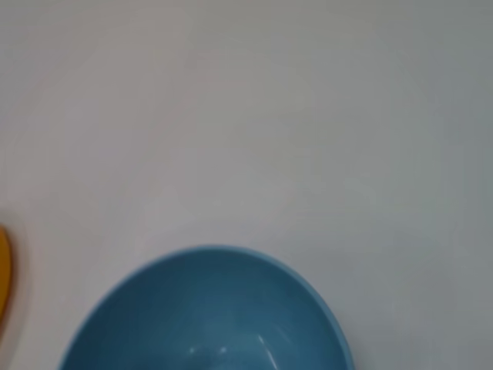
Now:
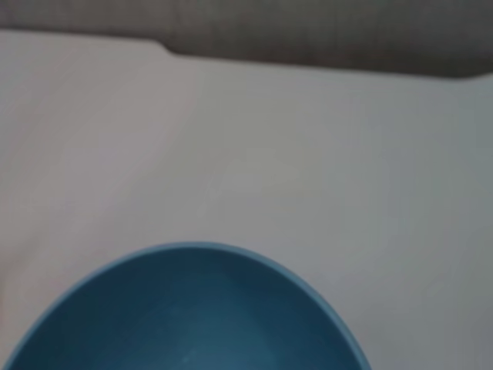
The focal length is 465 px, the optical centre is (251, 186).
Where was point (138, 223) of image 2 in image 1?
[147, 164]
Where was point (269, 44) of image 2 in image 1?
out of view
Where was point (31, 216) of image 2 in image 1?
[43, 170]
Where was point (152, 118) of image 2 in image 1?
[145, 53]
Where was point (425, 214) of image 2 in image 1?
[435, 116]
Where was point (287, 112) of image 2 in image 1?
[283, 26]
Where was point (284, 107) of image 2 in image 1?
[279, 21]
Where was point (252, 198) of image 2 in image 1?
[256, 124]
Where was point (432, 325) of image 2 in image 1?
[448, 227]
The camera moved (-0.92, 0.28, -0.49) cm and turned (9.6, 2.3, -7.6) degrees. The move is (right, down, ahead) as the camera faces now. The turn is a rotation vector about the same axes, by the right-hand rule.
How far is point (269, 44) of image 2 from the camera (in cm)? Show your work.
Match in image 1: out of view, so can't triangulate
Depth by eye ≈ 52.2 cm
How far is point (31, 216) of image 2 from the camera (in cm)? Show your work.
Match in image 1: (43, 170)
Lens distortion: small
Corrected for the turn = (43, 170) rotated by (-9.6, -2.3, 7.6) degrees = (18, 219)
Disparity in x = 18 - 31 = -13 px
Pixels from centre = 18 - 251 = -233 px
Depth = (focal length * move right - pixels from centre * move ahead) / disparity = (465 * (-0.92) - (-233) * (-0.49)) / (-13) = (-427.8 - 114.17) / (-13) = -541.97 / (-13) = 41.7 cm
